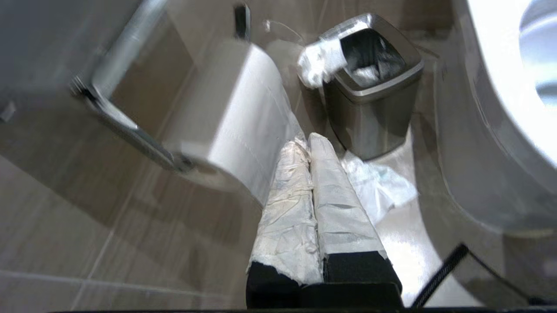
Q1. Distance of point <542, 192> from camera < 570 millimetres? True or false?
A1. true

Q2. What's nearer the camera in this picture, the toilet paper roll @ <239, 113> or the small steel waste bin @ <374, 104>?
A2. toilet paper roll

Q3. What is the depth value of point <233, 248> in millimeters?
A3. 414

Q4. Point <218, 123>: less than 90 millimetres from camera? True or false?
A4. false

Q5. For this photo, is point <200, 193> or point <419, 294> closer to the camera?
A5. point <200, 193>

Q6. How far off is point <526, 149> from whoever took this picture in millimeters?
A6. 342

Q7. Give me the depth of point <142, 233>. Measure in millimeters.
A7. 249

